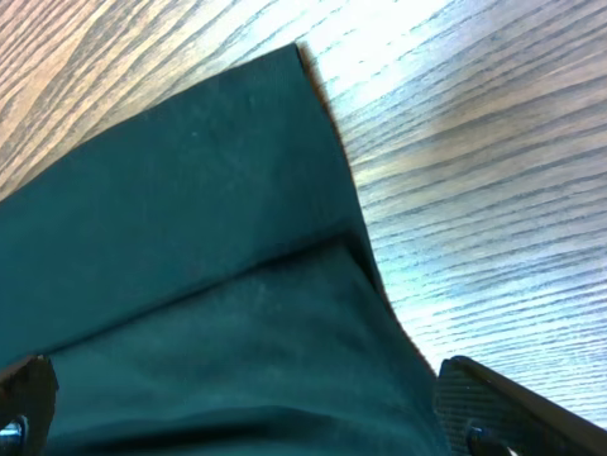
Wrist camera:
### Is the dark fabric at pixel (168, 266) inside 70 mm of the manipulator's finger tips?
no

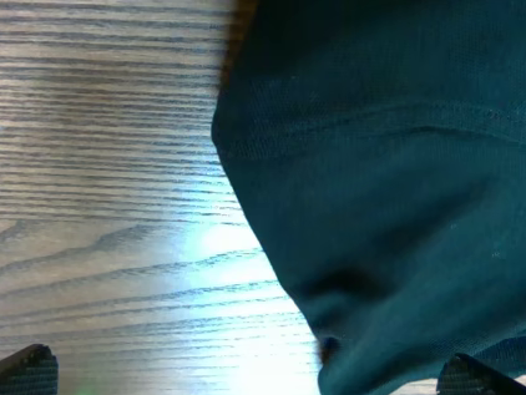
### Is the black fabric at pixel (430, 123) inside 170 mm of the manipulator's finger tips?
yes

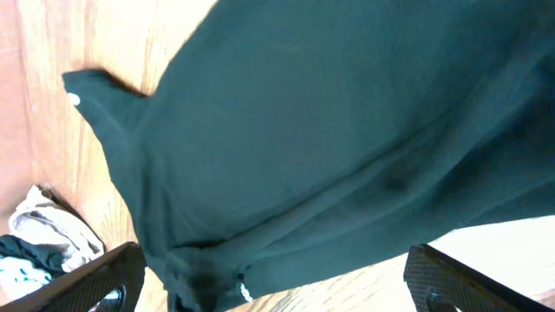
### Is the black fabric at pixel (340, 133) inside 70 mm of the manipulator's finger tips?
no

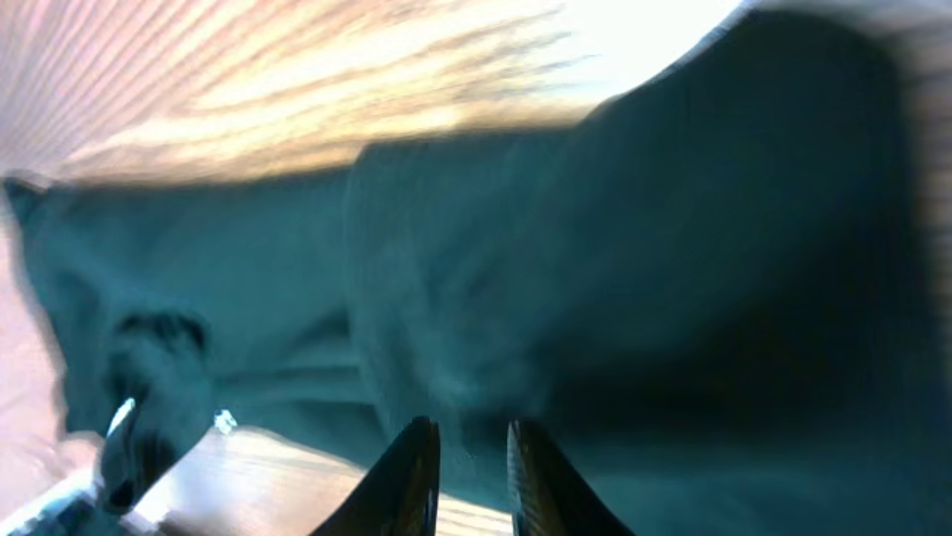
### Is the dark fabric at pixel (632, 277) inside 100 mm of the manipulator's finger tips?
yes

